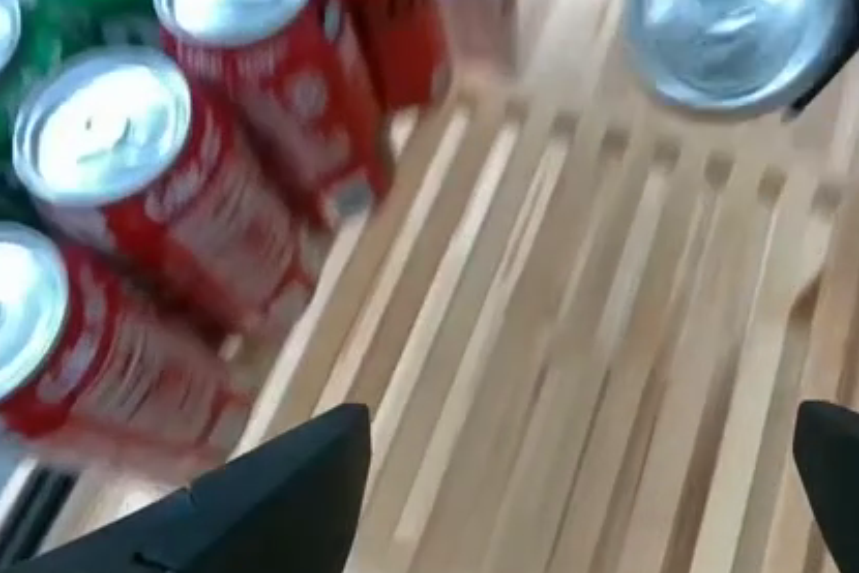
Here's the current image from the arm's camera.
Q1. Which way should the camera pan to bring the red can near [259, 36] to the centre of the view, right or left?
A1. left

Q2. Making a two-panel strip of the red can near [259, 36] and the silver can near [737, 9] arranged as they are in the photo, which panel goes on the left, the silver can near [737, 9] or the red can near [259, 36]?
A2. the red can

Q3. Seen through the back of a slide of this image, which side holds the silver can near [737, 9], right or left?
A3. left

